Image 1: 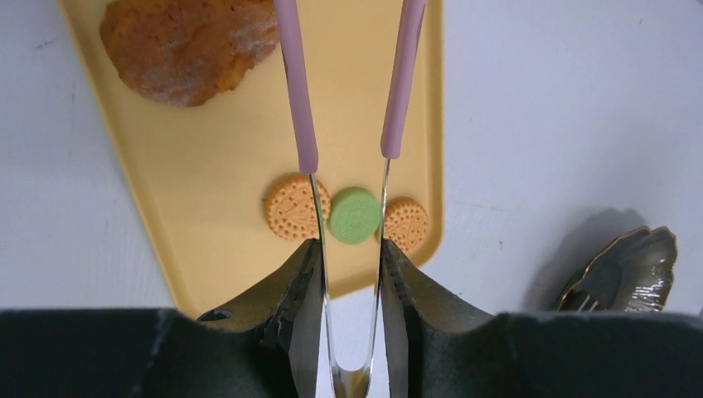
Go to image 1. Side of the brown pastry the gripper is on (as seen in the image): right
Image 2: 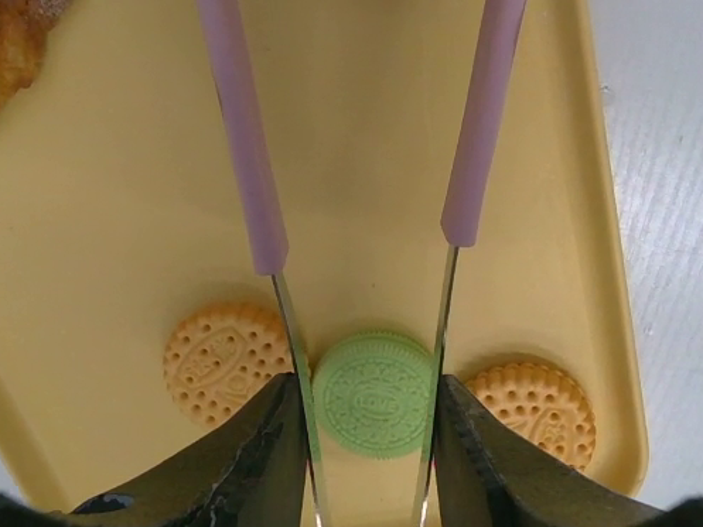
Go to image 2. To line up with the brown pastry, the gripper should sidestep left.
